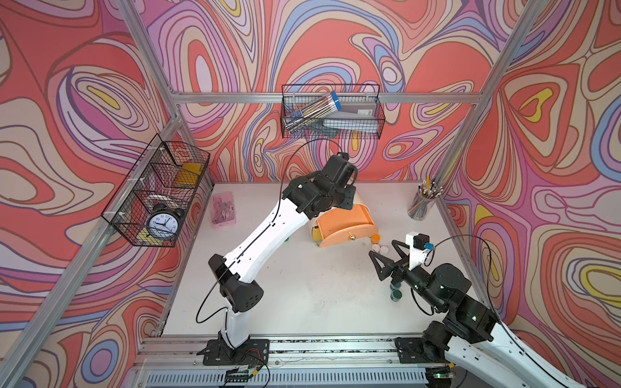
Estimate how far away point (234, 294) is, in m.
0.431
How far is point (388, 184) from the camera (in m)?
1.248
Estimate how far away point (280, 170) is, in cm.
120.5
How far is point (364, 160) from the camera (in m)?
1.174
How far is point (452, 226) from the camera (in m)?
1.108
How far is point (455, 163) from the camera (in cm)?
111.5
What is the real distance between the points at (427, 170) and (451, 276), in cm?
84.9
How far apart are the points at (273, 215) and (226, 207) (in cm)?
71.0
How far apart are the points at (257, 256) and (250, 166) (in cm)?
81.3
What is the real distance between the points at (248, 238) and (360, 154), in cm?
82.4
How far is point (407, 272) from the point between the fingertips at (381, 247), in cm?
10.6
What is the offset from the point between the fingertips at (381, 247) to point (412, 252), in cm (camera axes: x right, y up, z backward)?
4.7, 0.9, 10.5
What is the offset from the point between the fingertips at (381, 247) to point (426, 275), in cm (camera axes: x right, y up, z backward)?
8.3, -5.1, 10.1
